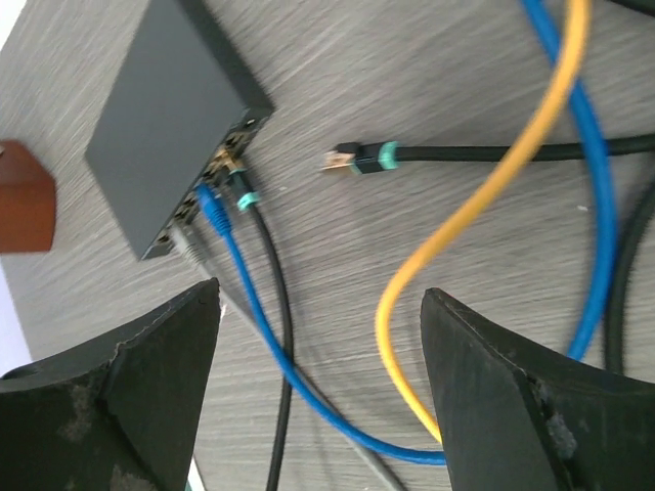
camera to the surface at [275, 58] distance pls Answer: about 24.5 centimeters
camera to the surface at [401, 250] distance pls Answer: about 22.0 centimeters
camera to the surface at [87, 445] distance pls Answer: about 6.9 centimeters
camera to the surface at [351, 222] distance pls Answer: about 23.5 centimeters
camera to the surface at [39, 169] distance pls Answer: about 43.9 centimeters
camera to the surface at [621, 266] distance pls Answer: about 16.0 centimeters
